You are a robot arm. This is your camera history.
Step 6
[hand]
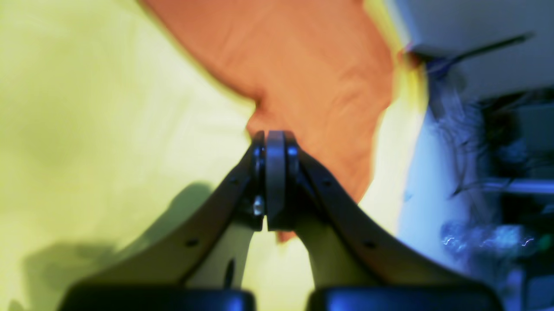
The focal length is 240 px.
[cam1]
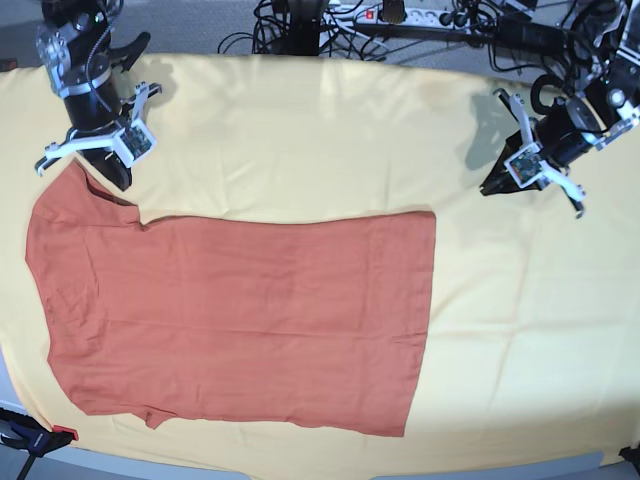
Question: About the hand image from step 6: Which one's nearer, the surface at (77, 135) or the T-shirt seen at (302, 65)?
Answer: the surface at (77, 135)

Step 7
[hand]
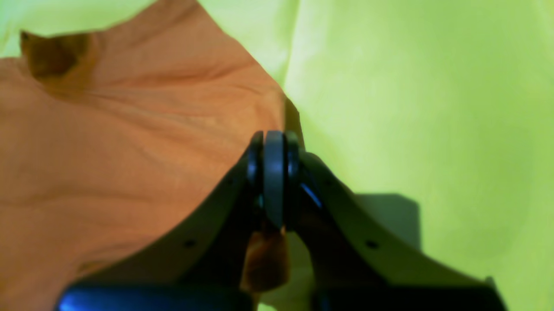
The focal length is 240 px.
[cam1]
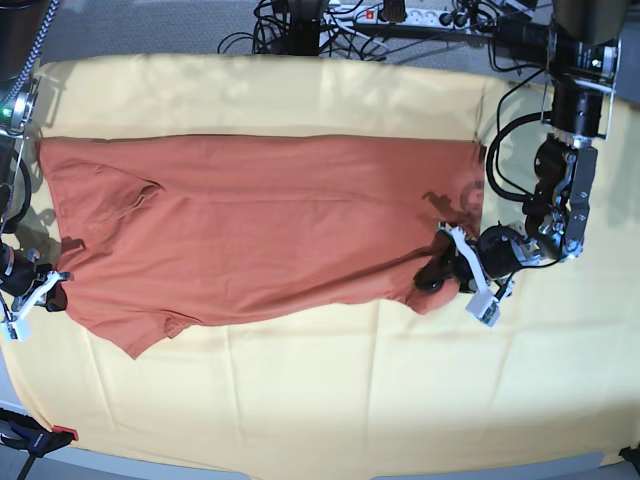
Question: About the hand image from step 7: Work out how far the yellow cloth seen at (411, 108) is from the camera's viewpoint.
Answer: 16.8 centimeters

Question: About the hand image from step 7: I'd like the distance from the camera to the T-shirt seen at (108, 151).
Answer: 15.0 centimeters

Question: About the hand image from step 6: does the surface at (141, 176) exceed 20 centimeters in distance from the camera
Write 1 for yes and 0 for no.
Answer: 0

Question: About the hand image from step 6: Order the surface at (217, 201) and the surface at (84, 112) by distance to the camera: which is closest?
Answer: the surface at (217, 201)

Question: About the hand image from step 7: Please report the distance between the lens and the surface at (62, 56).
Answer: 16.1 centimeters

